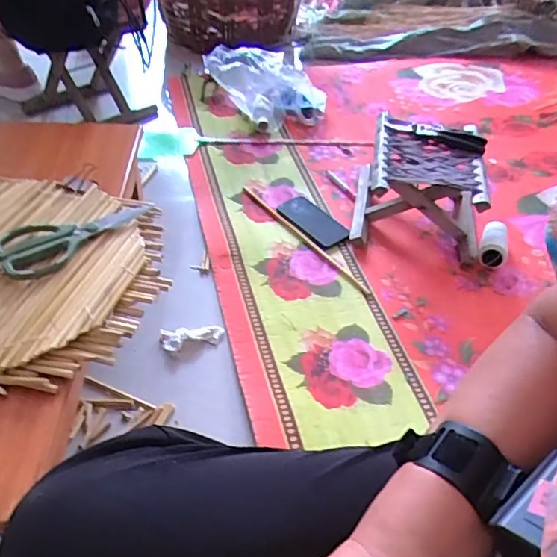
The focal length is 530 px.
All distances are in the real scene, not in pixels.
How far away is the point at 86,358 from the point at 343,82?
3.740 feet

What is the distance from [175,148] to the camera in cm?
126.9

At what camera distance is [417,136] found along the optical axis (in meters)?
1.028

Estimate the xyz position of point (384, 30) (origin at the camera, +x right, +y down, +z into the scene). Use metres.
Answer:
(0.326, -0.758, 1.609)

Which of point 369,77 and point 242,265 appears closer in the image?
point 242,265

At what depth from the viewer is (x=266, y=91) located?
125.3cm

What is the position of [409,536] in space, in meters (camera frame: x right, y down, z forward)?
(0.068, 0.134, 0.273)

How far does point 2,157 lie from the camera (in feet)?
2.825

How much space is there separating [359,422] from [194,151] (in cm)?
76.3

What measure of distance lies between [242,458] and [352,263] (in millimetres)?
694

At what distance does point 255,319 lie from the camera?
91.9cm

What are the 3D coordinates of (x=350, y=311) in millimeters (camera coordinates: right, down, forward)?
(128, 59, 934)

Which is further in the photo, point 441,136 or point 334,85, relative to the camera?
point 334,85

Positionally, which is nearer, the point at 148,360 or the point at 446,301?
the point at 148,360

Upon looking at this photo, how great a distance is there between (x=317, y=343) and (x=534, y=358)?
1.858ft

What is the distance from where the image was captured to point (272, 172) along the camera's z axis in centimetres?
119.2

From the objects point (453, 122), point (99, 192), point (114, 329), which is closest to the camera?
point (114, 329)

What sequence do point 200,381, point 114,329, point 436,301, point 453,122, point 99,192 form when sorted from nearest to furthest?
point 114,329
point 99,192
point 200,381
point 436,301
point 453,122

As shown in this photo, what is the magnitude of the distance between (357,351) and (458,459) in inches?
23.30

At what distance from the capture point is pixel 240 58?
4.047 ft

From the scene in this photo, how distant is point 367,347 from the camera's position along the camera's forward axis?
0.891m

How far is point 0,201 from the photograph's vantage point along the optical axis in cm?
72.8

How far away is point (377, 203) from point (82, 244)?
622 millimetres
